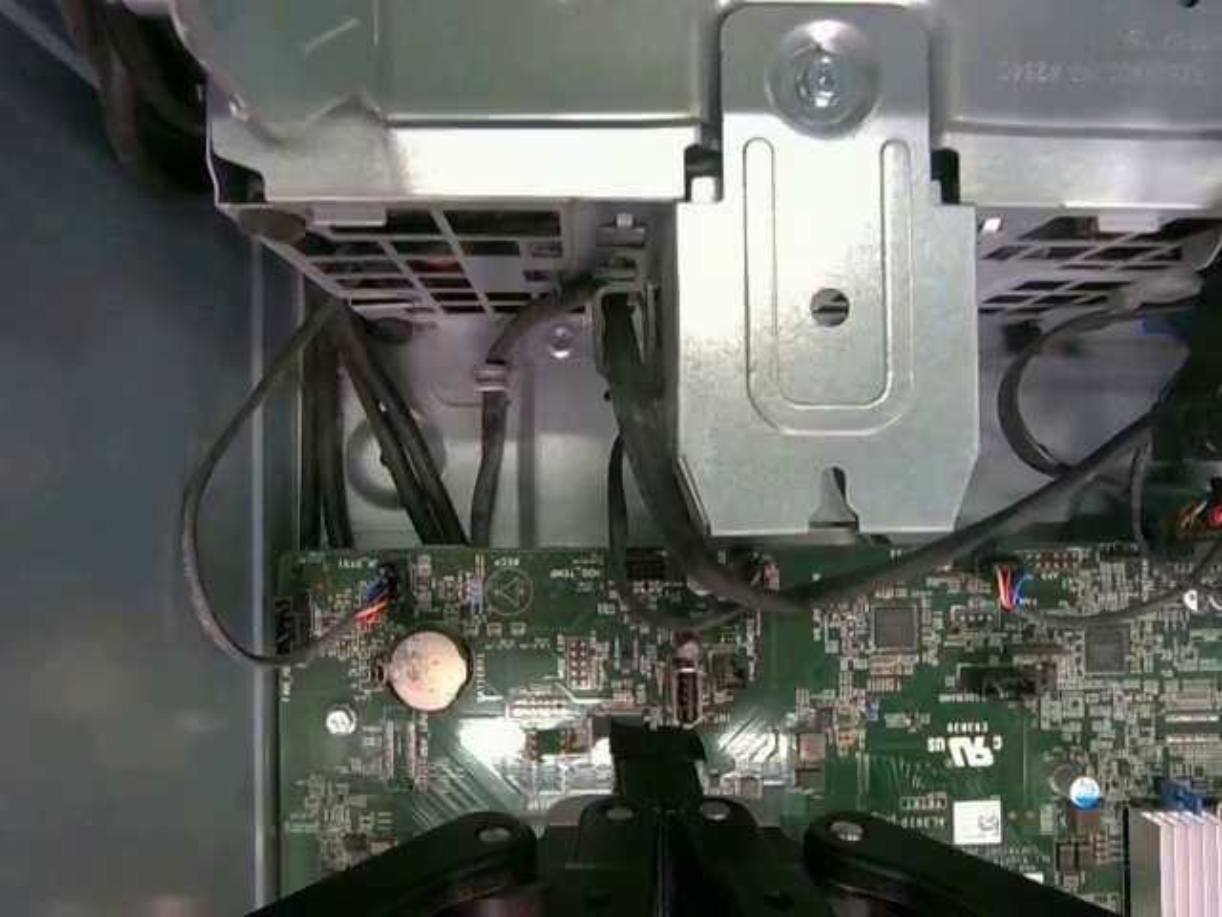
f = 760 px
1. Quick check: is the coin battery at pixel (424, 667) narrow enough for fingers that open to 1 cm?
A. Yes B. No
B
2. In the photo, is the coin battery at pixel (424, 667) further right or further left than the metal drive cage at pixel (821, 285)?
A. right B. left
B
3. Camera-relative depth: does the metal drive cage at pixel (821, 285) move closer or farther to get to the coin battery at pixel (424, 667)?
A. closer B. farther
B
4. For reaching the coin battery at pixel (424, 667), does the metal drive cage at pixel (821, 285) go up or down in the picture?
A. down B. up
A
